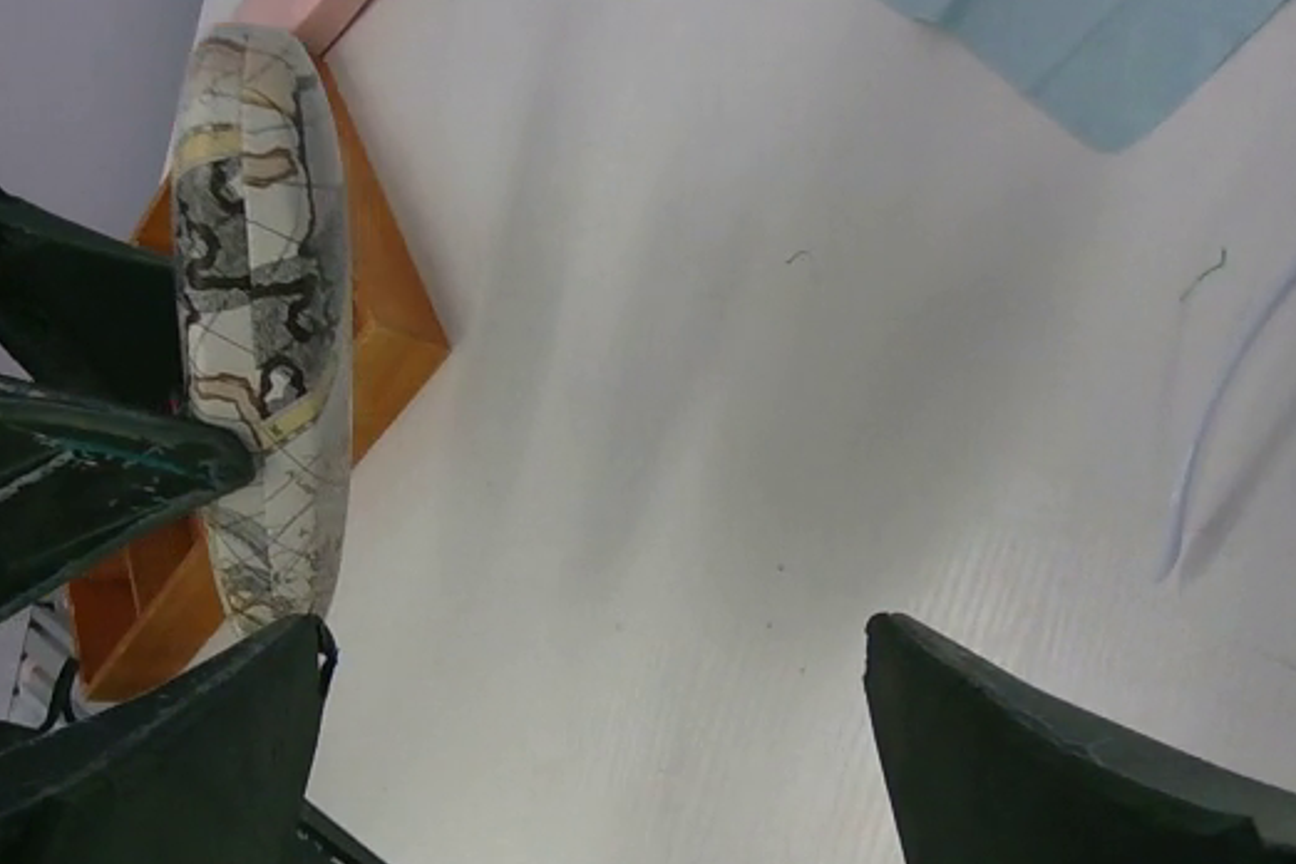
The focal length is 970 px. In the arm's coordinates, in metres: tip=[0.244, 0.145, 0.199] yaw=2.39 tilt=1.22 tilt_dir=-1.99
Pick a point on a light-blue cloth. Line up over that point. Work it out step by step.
Light-blue cloth: pixel (1106, 21)
Spot straight below the gripper: (1007, 674)
Error right in the image ≈ 0.048 m
Error up in the image ≈ 0.198 m
Image right, in the arm's axes = (cos(yaw), sin(yaw)) = (cos(2.39), sin(2.39)) = (-0.731, 0.683)
Image up, in the arm's axes = (-sin(yaw), cos(yaw)) = (-0.683, -0.731)
Move = error right × image right + error up × image up = 0.048 × (-0.731, 0.683) + 0.198 × (-0.683, -0.731) = (-0.170, -0.112) m
New position = tip + move = (0.244, 0.145) + (-0.170, -0.112) = (0.074, 0.033) m
Length of the move = √((-0.170)² + (-0.112)²) = 0.204 m
Lined up before the move (within 0.02 m)? 0.204 ≥ 0.02, so no
